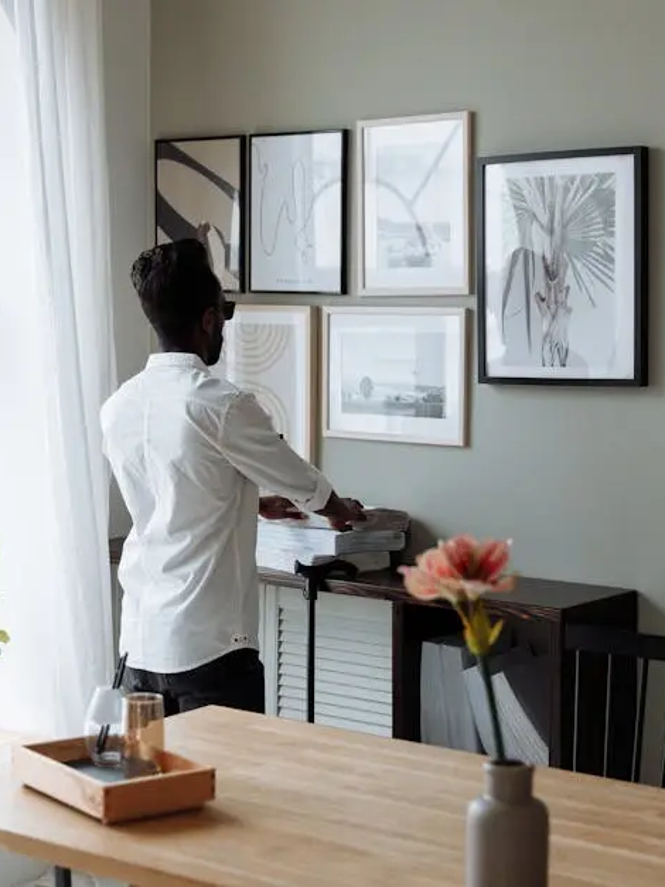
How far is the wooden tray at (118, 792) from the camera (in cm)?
231.6
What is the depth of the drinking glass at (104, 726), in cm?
241.8
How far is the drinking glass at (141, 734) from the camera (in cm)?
241.6
